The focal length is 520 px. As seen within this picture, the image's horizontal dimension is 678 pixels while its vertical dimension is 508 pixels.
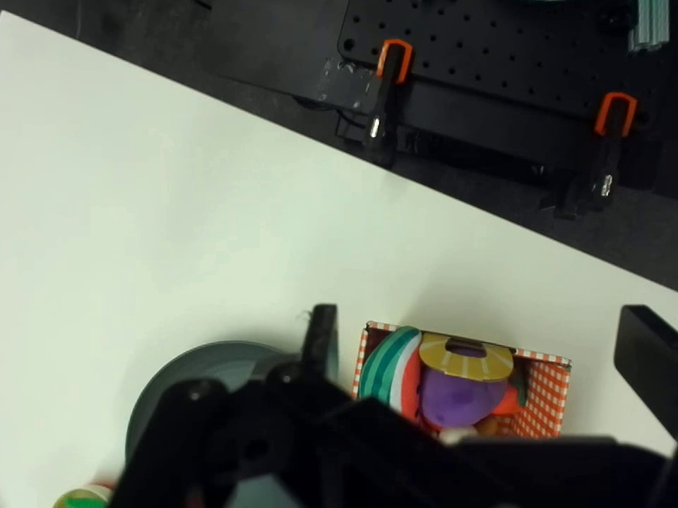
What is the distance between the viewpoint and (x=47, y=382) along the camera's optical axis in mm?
632

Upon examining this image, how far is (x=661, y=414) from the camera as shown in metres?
0.128

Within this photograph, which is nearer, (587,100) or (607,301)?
(587,100)

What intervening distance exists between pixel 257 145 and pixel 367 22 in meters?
0.172

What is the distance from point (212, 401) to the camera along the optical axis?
107mm

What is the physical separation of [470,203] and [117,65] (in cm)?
85.9

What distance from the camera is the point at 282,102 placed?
51.89 inches

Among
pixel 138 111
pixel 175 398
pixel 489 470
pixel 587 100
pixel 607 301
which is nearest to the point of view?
pixel 489 470

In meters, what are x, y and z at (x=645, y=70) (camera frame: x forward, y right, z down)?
(0.462, 0.284, -0.171)

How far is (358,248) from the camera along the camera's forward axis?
0.555 metres

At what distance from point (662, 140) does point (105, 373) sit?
2.101 ft

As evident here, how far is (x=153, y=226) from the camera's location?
0.598 metres

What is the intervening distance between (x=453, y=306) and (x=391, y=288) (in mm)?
68

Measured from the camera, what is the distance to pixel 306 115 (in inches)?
51.47

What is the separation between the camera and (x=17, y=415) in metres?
0.641

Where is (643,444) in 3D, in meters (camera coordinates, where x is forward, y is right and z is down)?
(0.508, 0.310, 0.194)

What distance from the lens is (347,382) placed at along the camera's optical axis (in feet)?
1.847

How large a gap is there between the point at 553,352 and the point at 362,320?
0.660 ft

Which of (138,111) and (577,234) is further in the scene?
(577,234)

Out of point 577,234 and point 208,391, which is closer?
point 208,391

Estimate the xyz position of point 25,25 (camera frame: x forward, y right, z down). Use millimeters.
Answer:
(617, -355, -260)

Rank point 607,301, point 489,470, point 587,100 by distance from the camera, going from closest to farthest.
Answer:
point 489,470
point 587,100
point 607,301

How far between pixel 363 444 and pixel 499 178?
3.991ft
